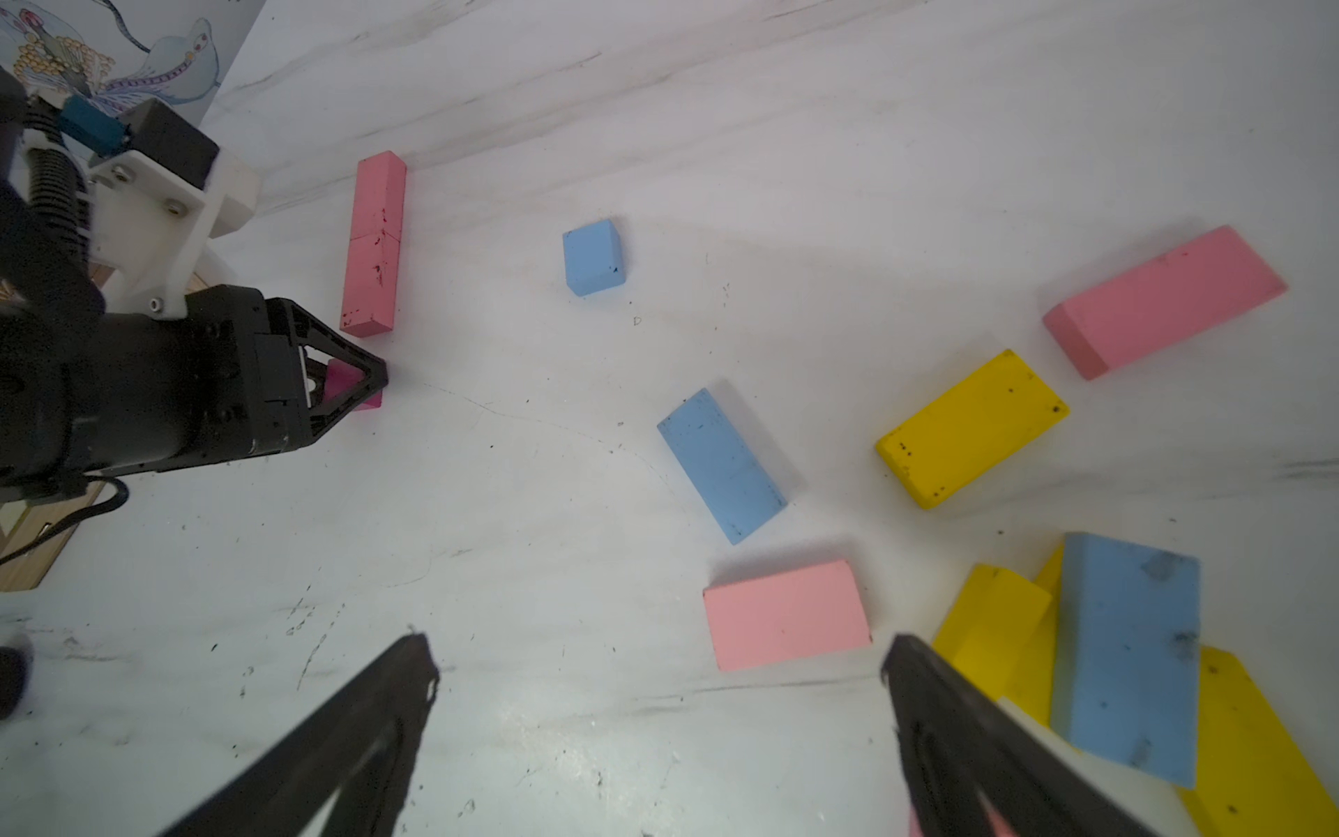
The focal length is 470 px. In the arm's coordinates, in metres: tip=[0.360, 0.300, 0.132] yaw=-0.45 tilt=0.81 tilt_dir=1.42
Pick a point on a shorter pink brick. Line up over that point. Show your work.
Shorter pink brick: pixel (785, 615)
Going straight down, the gripper lands at: (729, 613)
Offset right in the picture ~ 0.022 m
Offset up in the picture ~ 0.000 m
Picture right, in the arm's axes = (cos(yaw), sin(yaw)) = (cos(-0.45), sin(-0.45)) = (0.900, -0.435)
Picture up, in the arm's axes = (-sin(yaw), cos(yaw)) = (0.435, 0.900)
Move = offset right * picture right + offset up * picture up = 0.022 * (0.900, -0.435) + 0.000 * (0.435, 0.900) = (0.020, -0.010) m
Goal = tip + move = (0.360, 0.300) + (0.020, -0.010) = (0.380, 0.290) m
Distance to move = sqrt(0.020**2 + (-0.010)**2) = 0.022 m
Already lined up (within 0.02 m)? 0.022 >= 0.02, so no
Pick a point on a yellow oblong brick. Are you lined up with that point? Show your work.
Yellow oblong brick: pixel (971, 427)
Going straight down, the gripper lands at: (729, 613)
Offset right in the picture ~ 0.096 m
Offset up in the picture ~ 0.065 m
Picture right, in the arm's axes = (cos(yaw), sin(yaw)) = (cos(-0.45), sin(-0.45)) = (0.900, -0.435)
Picture up, in the arm's axes = (-sin(yaw), cos(yaw)) = (0.435, 0.900)
Move = offset right * picture right + offset up * picture up = 0.096 * (0.900, -0.435) + 0.065 * (0.435, 0.900) = (0.115, 0.017) m
Goal = tip + move = (0.360, 0.300) + (0.115, 0.017) = (0.475, 0.317) m
Distance to move = sqrt(0.115**2 + 0.017**2) = 0.116 m
Lined up (within 0.02 m)? 0.116 >= 0.02, so no
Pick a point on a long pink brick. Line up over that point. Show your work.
Long pink brick: pixel (1162, 300)
Going straight down, the gripper lands at: (729, 613)
Offset right in the picture ~ 0.164 m
Offset up in the picture ~ 0.106 m
Picture right, in the arm's axes = (cos(yaw), sin(yaw)) = (cos(-0.45), sin(-0.45)) = (0.900, -0.435)
Picture up, in the arm's axes = (-sin(yaw), cos(yaw)) = (0.435, 0.900)
Move = offset right * picture right + offset up * picture up = 0.164 * (0.900, -0.435) + 0.106 * (0.435, 0.900) = (0.194, 0.024) m
Goal = tip + move = (0.360, 0.300) + (0.194, 0.024) = (0.554, 0.324) m
Distance to move = sqrt(0.194**2 + 0.024**2) = 0.195 m
Already lined up (within 0.02 m)? 0.195 >= 0.02, so no
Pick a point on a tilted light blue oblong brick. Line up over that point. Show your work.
Tilted light blue oblong brick: pixel (1127, 652)
Going straight down, the gripper lands at: (729, 613)
Offset right in the picture ~ 0.122 m
Offset up in the picture ~ -0.004 m
Picture right, in the arm's axes = (cos(yaw), sin(yaw)) = (cos(-0.45), sin(-0.45)) = (0.900, -0.435)
Picture up, in the arm's axes = (-sin(yaw), cos(yaw)) = (0.435, 0.900)
Move = offset right * picture right + offset up * picture up = 0.122 * (0.900, -0.435) + (-0.004) * (0.435, 0.900) = (0.108, -0.057) m
Goal = tip + move = (0.360, 0.300) + (0.108, -0.057) = (0.468, 0.243) m
Distance to move = sqrt(0.108**2 + (-0.057)**2) = 0.122 m
Already lined up (within 0.02 m)? 0.122 >= 0.02, so no
